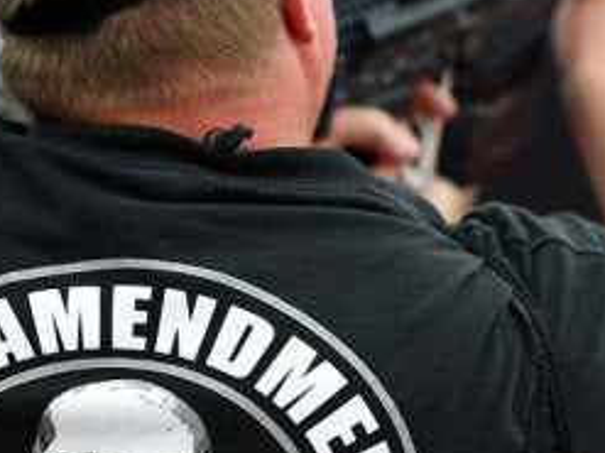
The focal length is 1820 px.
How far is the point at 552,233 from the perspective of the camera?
1.19 metres

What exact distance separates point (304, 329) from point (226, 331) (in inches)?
1.8

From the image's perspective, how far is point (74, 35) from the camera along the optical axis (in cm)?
112

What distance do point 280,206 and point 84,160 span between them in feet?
0.40

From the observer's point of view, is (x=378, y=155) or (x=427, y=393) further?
(x=378, y=155)

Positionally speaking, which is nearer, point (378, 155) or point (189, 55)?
point (189, 55)

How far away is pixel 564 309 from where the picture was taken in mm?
1146

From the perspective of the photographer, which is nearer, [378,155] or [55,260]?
[55,260]

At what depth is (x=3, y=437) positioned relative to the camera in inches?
44.4

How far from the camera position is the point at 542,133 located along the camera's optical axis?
354cm

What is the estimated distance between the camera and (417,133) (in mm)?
1740

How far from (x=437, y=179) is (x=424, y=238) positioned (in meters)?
0.71

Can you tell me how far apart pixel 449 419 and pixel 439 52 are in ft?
2.13

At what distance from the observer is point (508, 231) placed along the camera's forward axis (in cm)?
119

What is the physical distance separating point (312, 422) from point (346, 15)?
549 millimetres

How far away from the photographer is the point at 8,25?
1.14 meters

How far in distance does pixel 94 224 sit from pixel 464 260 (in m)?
0.23

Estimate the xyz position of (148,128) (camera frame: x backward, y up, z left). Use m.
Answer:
(-1.12, 0.06, 0.09)

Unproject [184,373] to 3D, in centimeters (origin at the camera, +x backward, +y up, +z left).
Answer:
(-109, -9, 7)

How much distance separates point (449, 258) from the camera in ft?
3.72

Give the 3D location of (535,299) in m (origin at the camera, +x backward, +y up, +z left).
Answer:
(-1.15, -0.05, -0.15)
